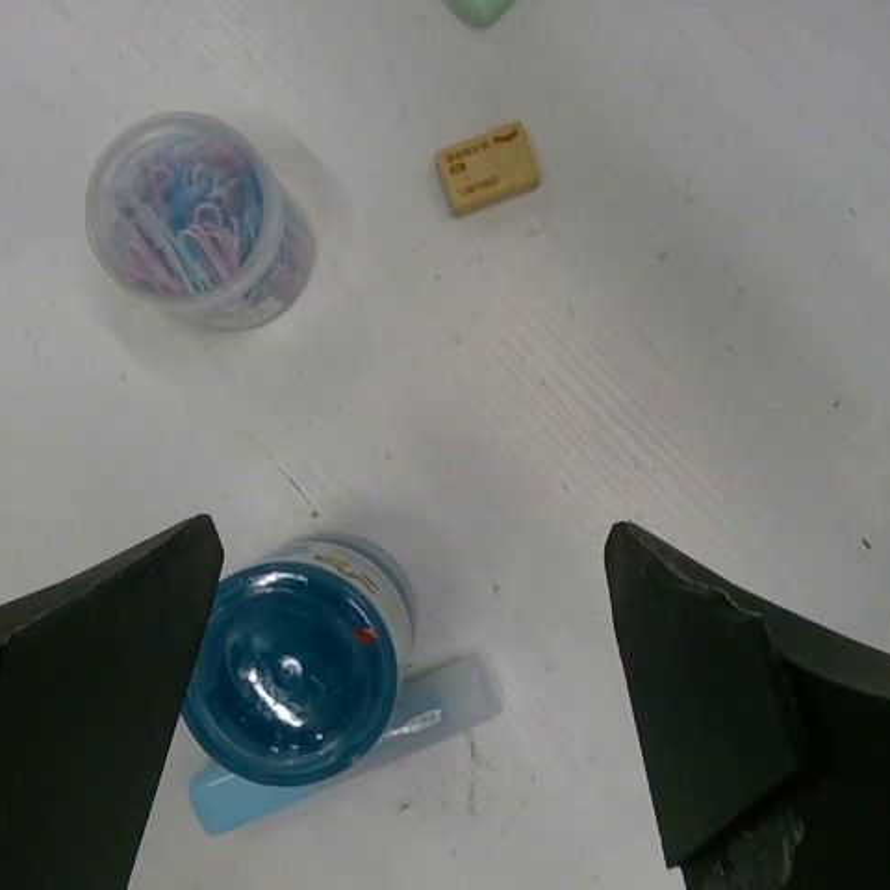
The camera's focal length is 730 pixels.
**Question:** For the blue jar to have a smaller x coordinate than the yellow eraser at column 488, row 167, which way must the x-axis increase across the image: right or left?
**Answer:** Right.

**Question:** If a vertical line is drawn on the image halfway between the yellow eraser and the blue jar, is the blue jar to its left or right?
**Answer:** Left.

